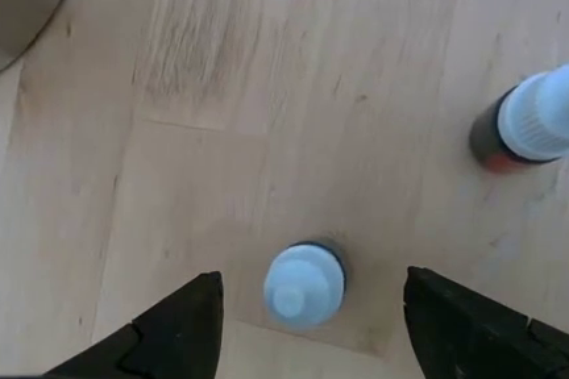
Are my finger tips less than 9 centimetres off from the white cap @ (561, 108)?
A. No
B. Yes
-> B
